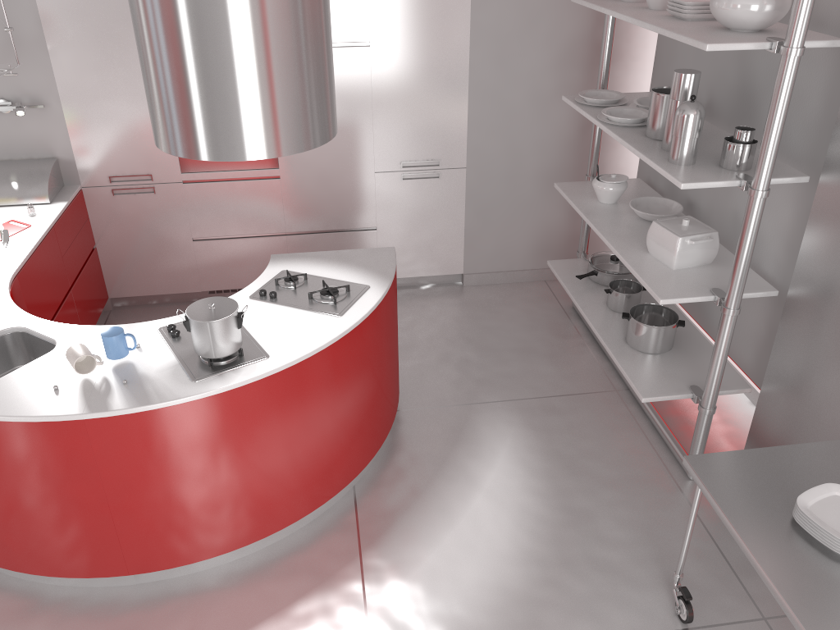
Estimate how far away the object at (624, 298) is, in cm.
402.6
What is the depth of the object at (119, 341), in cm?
272.6
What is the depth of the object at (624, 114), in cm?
358.6
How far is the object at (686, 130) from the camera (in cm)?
296.0
